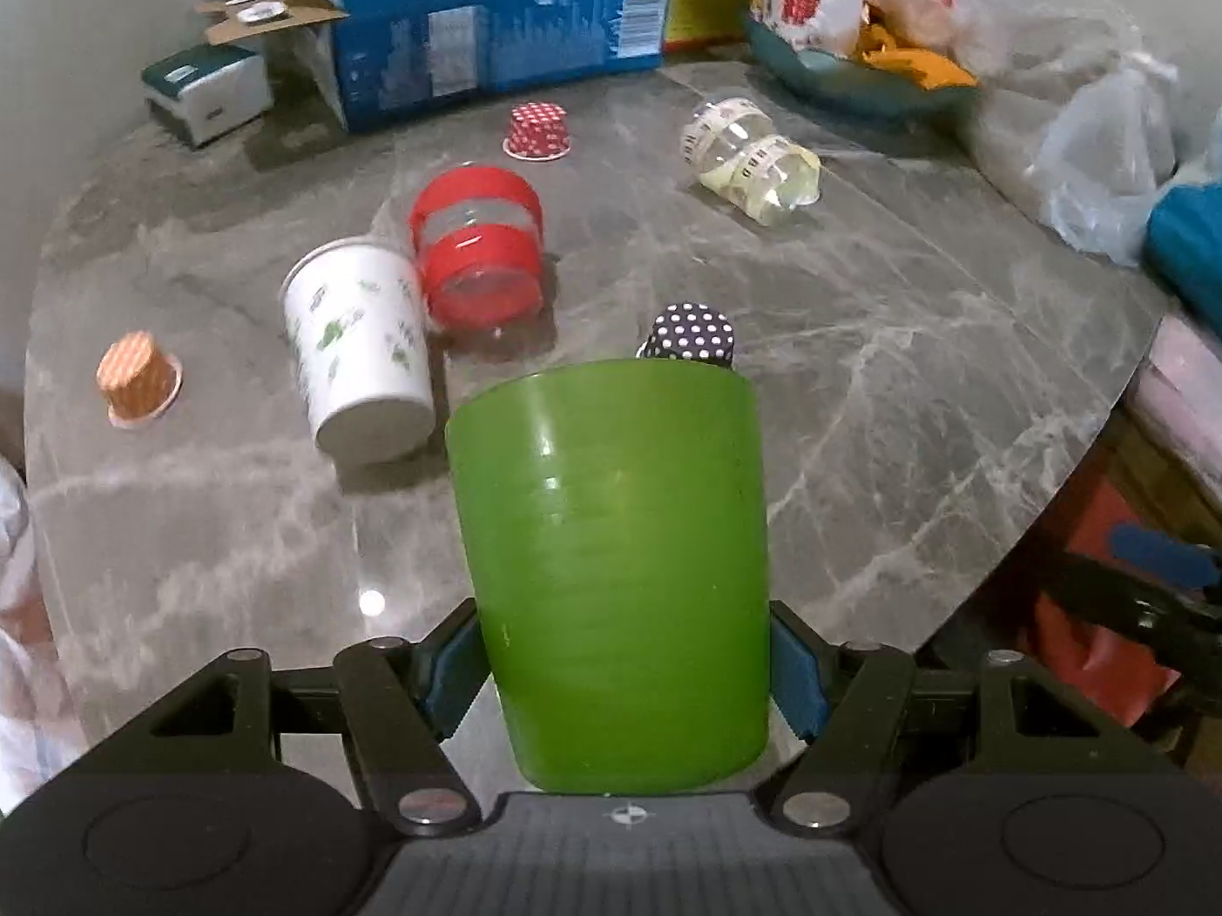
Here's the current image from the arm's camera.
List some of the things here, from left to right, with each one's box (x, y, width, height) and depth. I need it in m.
- orange paper baking cup: [96, 331, 85, 95], 0.255 m
- small green white box: [141, 44, 132, 103], 0.389 m
- white paper cup: [281, 237, 155, 227], 0.239 m
- red polka dot cup: [503, 102, 67, 59], 0.400 m
- black polka dot cup: [638, 301, 97, 66], 0.290 m
- clear plastic bottle: [681, 98, 139, 127], 0.359 m
- teal plate: [746, 17, 233, 104], 0.456 m

